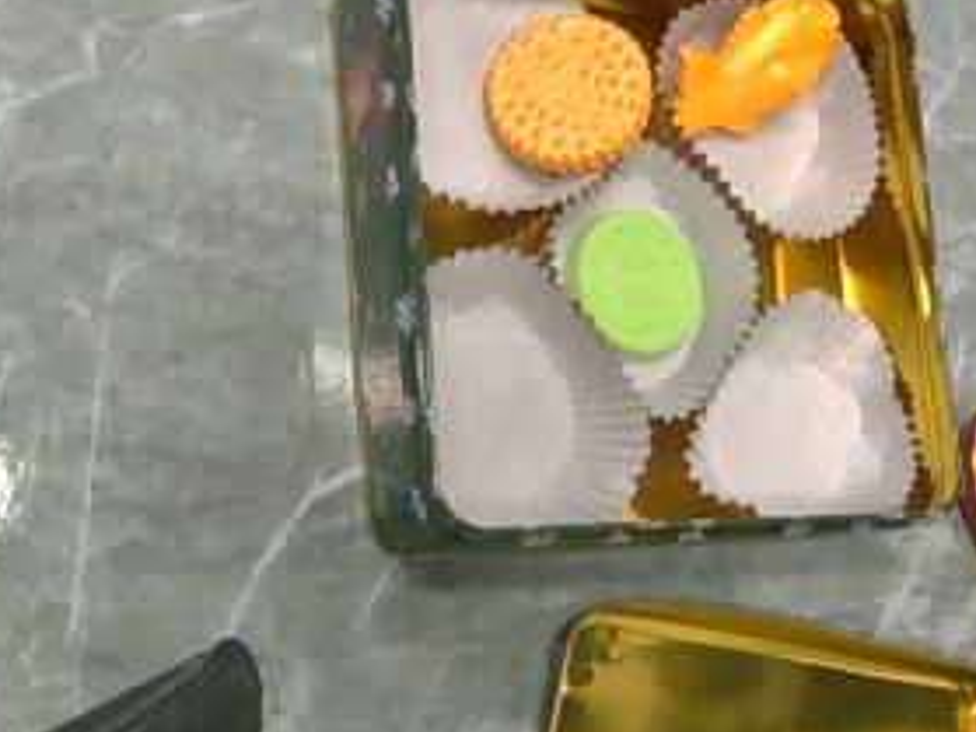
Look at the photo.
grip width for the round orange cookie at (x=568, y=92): 0.049 m
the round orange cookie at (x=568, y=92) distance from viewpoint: 0.396 m
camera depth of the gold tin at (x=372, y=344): 0.365 m
